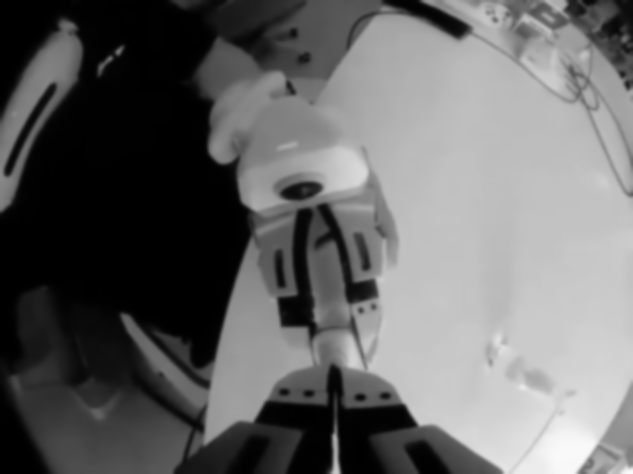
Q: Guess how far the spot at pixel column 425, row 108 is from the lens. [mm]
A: 245 mm
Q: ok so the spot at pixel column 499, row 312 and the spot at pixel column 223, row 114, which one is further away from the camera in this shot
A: the spot at pixel column 499, row 312
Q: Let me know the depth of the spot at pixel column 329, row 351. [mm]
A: 141 mm
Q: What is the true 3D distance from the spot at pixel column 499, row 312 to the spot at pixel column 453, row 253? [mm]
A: 100 mm
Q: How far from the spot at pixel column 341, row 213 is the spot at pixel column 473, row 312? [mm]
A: 193 mm
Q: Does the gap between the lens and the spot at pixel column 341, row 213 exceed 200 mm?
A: no
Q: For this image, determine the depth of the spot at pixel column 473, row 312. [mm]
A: 217 mm
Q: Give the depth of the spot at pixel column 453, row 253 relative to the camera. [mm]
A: 226 mm
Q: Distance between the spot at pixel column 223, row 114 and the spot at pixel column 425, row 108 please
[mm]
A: 247 mm
